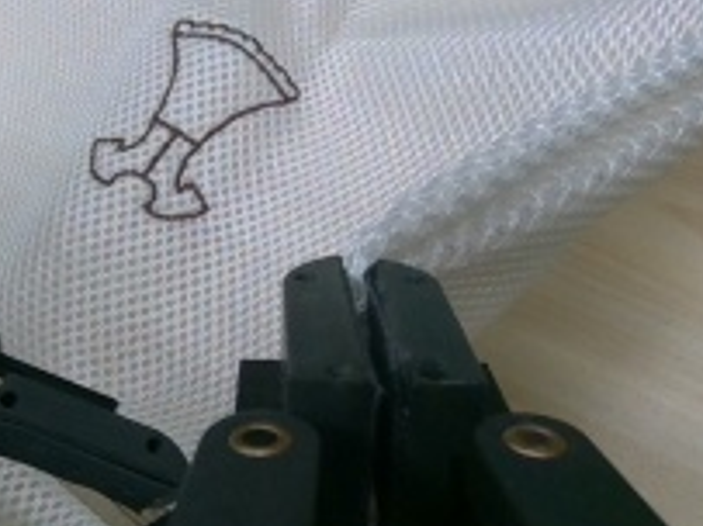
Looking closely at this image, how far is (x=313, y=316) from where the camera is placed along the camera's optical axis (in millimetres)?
92

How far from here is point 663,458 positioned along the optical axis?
0.631ft

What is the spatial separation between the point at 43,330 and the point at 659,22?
19.8 centimetres

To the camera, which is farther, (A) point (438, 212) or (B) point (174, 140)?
(B) point (174, 140)

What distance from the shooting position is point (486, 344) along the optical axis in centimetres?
21.3

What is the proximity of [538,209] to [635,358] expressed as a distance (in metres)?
0.068

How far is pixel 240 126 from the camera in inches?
9.75

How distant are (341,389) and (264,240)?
15.2cm

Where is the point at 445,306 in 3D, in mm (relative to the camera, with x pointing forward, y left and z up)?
(93, -11, -5)

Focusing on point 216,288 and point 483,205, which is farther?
point 216,288

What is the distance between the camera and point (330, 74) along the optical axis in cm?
25.7

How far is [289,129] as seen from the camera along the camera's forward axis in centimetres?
24.7

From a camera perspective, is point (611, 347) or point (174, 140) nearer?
point (611, 347)

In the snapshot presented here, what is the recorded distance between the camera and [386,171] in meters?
0.231

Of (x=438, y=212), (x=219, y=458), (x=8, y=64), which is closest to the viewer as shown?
(x=219, y=458)

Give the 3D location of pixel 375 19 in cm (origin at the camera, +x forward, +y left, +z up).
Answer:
(26.9, -0.8, 8.6)

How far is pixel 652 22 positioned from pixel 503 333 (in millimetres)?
97

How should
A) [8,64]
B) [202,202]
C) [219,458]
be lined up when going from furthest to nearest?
[8,64] → [202,202] → [219,458]

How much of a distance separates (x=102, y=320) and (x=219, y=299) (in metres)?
0.036

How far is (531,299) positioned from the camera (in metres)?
0.218

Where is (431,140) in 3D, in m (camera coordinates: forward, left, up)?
(0.231, -0.023, 0.037)

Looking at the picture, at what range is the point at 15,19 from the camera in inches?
11.92
